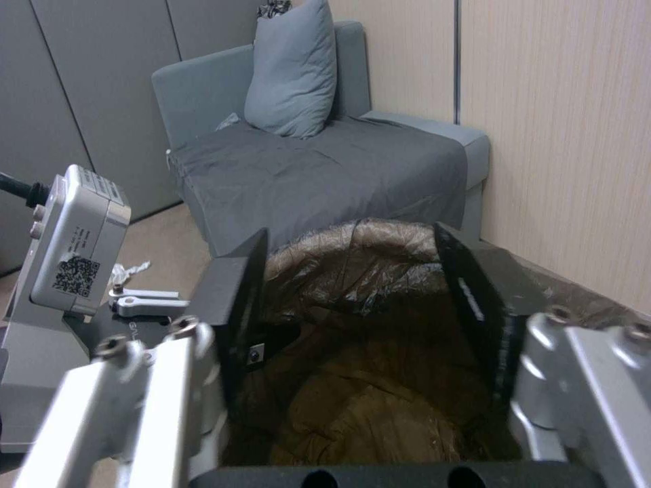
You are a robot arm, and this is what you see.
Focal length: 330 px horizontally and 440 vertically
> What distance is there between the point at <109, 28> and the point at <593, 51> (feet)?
approximately 5.6 ft
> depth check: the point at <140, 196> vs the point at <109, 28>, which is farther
the point at <140, 196>
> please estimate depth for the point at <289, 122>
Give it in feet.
approximately 4.1 ft
